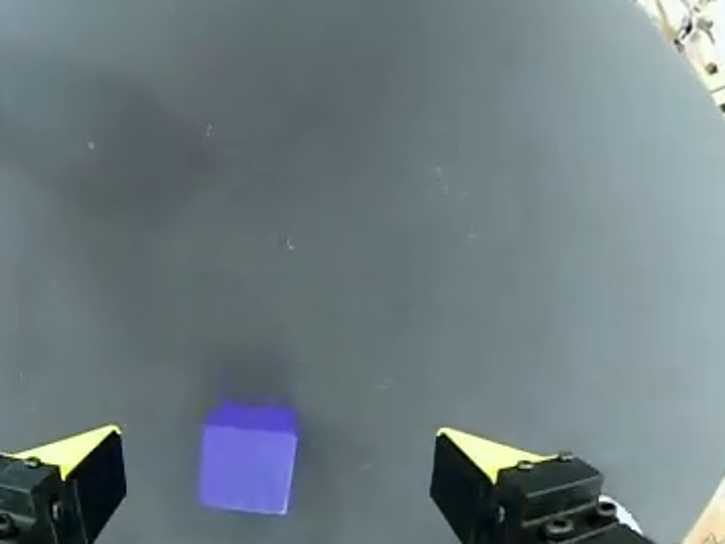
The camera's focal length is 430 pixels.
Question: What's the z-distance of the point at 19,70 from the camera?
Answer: 142 millimeters

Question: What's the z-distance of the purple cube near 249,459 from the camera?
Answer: 124 millimeters

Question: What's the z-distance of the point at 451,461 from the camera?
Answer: 101 millimeters

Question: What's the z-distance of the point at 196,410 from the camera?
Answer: 150 millimeters

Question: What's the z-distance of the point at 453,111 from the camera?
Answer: 174 millimeters

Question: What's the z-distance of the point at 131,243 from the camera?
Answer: 149 millimeters

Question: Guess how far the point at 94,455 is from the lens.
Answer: 78 millimeters

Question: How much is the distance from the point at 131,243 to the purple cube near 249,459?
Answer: 93 millimeters

